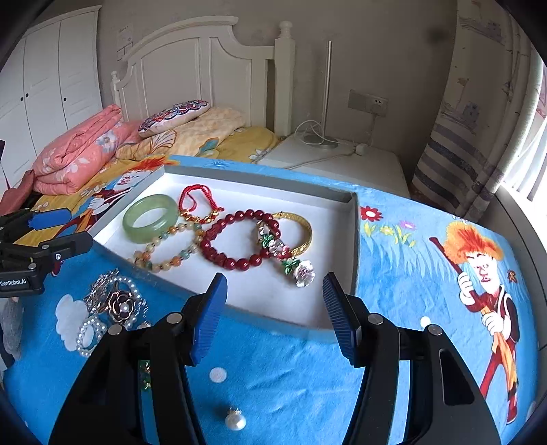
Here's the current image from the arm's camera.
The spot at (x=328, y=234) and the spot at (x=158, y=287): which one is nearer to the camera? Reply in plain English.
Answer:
Out of the spot at (x=328, y=234) and the spot at (x=158, y=287), closest to the camera is the spot at (x=158, y=287).
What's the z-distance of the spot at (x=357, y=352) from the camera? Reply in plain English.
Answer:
The distance from the camera to the spot at (x=357, y=352) is 2.5 in.
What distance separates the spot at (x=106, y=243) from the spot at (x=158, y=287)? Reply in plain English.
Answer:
From the spot at (x=106, y=243) to the spot at (x=158, y=287) it is 4.9 in.
